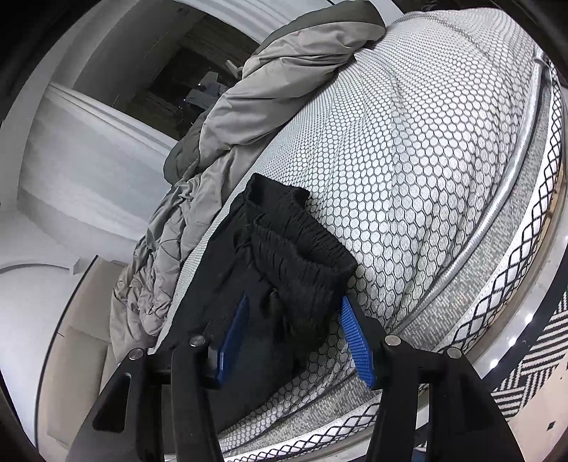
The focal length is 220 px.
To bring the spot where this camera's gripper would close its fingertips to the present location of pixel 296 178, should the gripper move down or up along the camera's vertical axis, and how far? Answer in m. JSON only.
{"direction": "up", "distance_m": 0.125}

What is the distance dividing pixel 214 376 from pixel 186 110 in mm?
4228

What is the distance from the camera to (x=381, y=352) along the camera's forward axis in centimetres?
7.3

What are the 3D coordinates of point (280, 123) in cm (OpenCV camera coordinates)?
(-2.7, -29.8, 50.1)

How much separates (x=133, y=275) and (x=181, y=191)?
62.6cm

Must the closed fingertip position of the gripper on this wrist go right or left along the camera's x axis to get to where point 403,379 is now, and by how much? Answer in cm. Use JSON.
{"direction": "right", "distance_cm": 3.6}

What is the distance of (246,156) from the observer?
0.595 metres

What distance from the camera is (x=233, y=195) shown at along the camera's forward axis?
24.53 inches

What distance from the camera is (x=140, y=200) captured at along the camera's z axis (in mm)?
1730

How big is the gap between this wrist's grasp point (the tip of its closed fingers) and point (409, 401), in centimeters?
9.1

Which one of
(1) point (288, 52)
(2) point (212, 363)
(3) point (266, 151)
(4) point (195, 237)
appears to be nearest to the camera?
(2) point (212, 363)

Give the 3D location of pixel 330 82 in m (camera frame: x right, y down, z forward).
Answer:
(0.086, -0.345, 0.383)

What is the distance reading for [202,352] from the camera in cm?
7.3

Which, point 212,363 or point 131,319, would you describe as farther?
point 131,319

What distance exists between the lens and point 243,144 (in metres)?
0.556

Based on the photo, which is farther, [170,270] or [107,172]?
[107,172]

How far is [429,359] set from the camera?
0.063 metres

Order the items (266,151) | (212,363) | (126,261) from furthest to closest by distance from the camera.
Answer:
(126,261) → (266,151) → (212,363)

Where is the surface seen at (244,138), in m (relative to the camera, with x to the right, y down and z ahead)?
(-0.125, -0.277, 0.539)

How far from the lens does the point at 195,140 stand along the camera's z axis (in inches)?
27.40

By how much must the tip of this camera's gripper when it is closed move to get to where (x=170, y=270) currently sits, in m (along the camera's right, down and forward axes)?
(-0.504, 0.087, 0.685)

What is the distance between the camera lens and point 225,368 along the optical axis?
7.0 centimetres

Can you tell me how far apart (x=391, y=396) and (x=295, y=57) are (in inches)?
21.34

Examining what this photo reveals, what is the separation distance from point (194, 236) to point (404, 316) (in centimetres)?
75.6

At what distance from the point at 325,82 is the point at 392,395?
550mm

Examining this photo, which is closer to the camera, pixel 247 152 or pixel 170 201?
pixel 247 152

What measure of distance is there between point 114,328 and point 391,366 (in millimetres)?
1419
